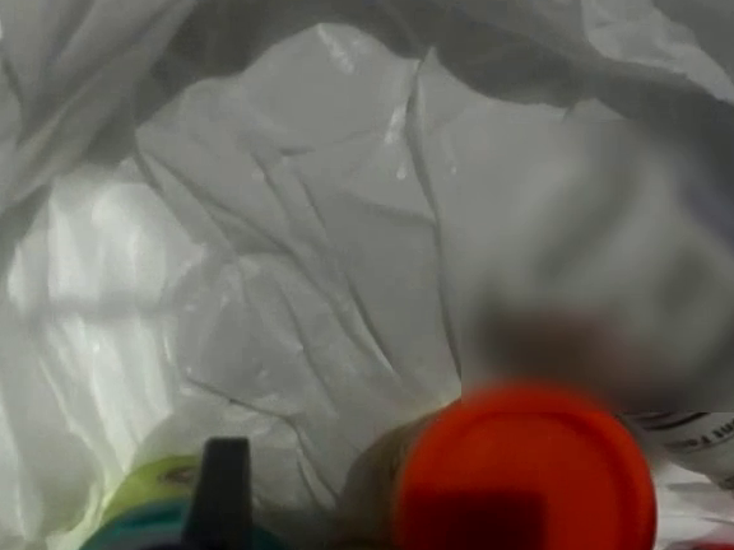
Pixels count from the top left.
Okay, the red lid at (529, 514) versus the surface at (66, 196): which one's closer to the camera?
red lid at (529, 514)
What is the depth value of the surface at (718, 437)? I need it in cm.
20
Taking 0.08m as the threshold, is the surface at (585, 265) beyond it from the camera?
yes
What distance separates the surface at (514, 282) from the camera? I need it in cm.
21
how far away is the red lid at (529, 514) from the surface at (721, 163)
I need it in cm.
10
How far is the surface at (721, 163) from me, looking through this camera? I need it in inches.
9
